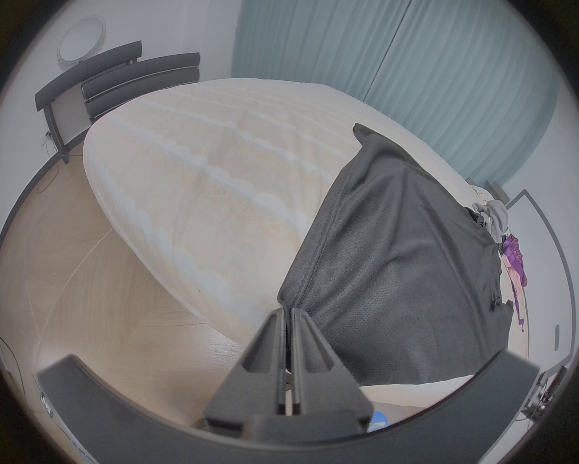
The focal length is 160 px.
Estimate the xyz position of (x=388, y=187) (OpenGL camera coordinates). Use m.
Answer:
(0.118, 0.052, -0.163)

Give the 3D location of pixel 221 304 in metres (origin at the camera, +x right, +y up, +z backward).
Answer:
(-0.043, -0.047, -0.090)

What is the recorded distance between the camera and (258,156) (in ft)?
0.513

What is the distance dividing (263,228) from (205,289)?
5.8 centimetres

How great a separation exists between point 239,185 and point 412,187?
0.786 feet

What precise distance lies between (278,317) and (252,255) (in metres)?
0.042

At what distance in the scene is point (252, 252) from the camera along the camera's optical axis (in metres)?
0.102

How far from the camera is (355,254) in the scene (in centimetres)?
11.3

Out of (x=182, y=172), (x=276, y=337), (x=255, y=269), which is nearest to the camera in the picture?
(x=276, y=337)

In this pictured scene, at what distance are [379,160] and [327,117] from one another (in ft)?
0.638

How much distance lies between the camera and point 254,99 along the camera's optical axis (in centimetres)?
27.0

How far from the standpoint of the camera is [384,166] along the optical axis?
0.190m

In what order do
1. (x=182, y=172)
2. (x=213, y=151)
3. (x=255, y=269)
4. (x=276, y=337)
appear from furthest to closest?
(x=213, y=151) → (x=182, y=172) → (x=255, y=269) → (x=276, y=337)

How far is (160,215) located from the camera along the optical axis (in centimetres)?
10.0

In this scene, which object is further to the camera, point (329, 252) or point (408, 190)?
point (408, 190)

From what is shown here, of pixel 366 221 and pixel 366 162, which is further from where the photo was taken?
pixel 366 162

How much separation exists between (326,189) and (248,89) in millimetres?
402

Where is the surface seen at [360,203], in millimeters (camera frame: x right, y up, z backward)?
(66, 26, -136)

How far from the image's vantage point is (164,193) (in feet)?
0.351

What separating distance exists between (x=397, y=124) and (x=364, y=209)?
1.145m

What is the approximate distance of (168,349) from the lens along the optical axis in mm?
310

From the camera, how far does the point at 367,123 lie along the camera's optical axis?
0.400m

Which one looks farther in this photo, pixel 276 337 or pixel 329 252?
pixel 329 252
